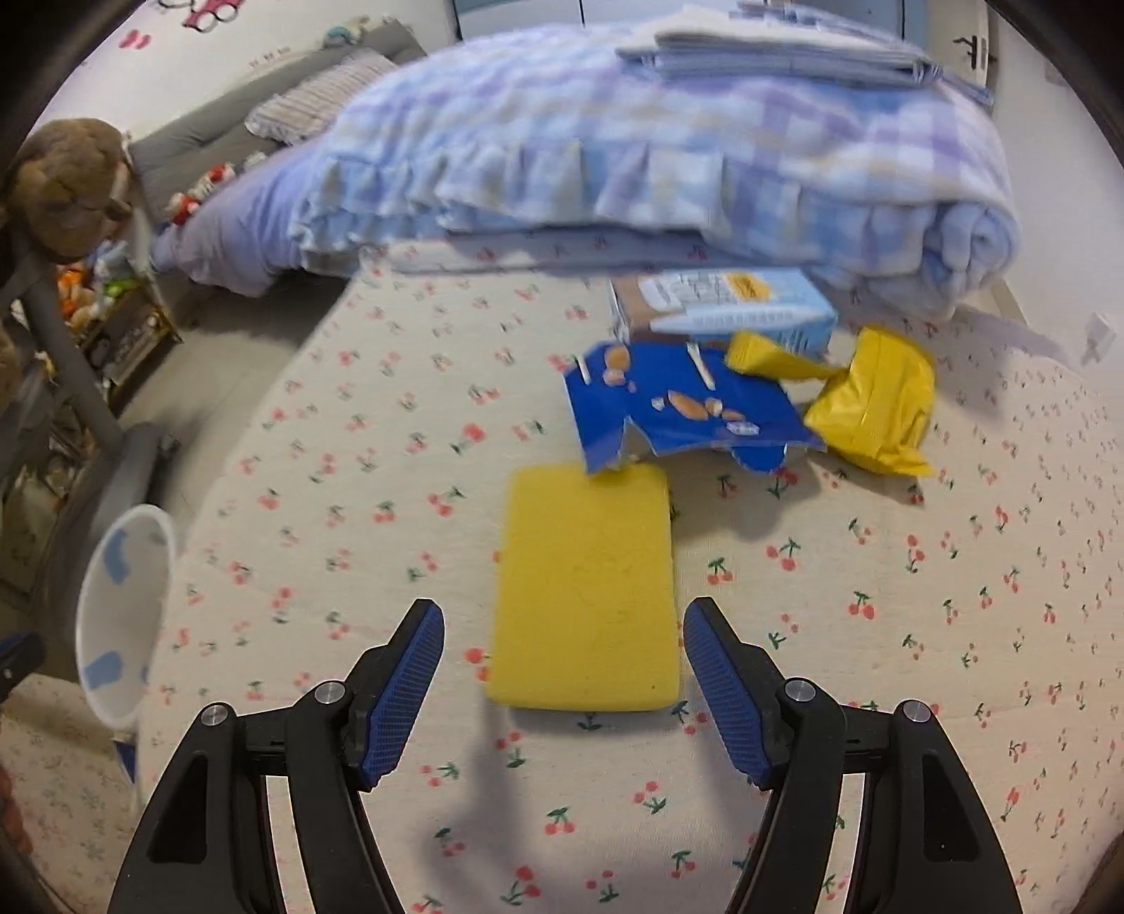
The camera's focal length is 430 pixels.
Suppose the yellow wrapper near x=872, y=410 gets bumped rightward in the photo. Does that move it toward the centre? No.
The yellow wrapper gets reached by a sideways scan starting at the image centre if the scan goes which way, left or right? Right.
